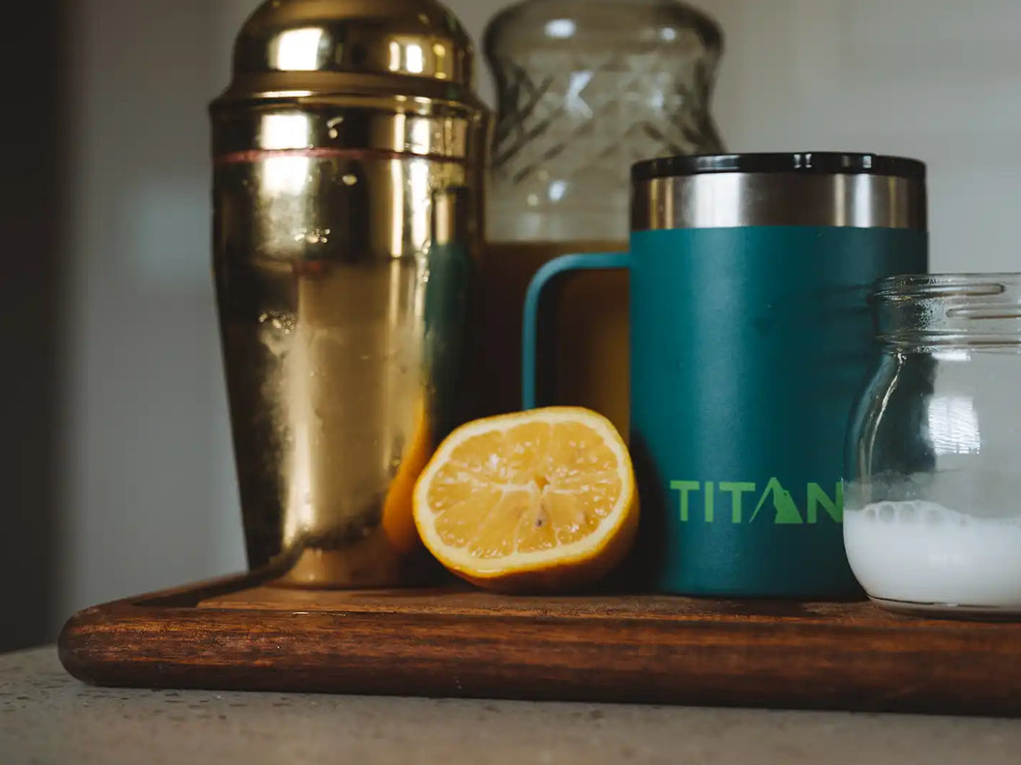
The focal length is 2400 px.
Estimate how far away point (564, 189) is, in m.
0.84
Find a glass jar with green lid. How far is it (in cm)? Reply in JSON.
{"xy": [585, 137], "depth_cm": 84.6}
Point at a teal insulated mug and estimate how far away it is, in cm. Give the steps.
Pixel: (746, 354)
Endpoints: (711, 594), (776, 154)
Size in the image = sqrt((776 - 711)**2 + (594 - 154)**2) = 445 px
Physical size ~ 13.6 cm
Depth = focal length * physical size / size in the image = 2400 * 13.6 / 445 = 73.3 cm
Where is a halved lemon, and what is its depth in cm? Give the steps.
Pixel: (528, 499)
Endpoints: (412, 514), (636, 490)
Size in the image = sqrt((636 - 412)**2 + (514 - 490)**2) = 225 px
Physical size ~ 6.9 cm
Depth = focal length * physical size / size in the image = 2400 * 6.9 / 225 = 73.6 cm
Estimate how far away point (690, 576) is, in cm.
73.4
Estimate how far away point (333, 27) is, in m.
0.77
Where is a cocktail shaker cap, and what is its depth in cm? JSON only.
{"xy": [351, 15], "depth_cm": 77.4}
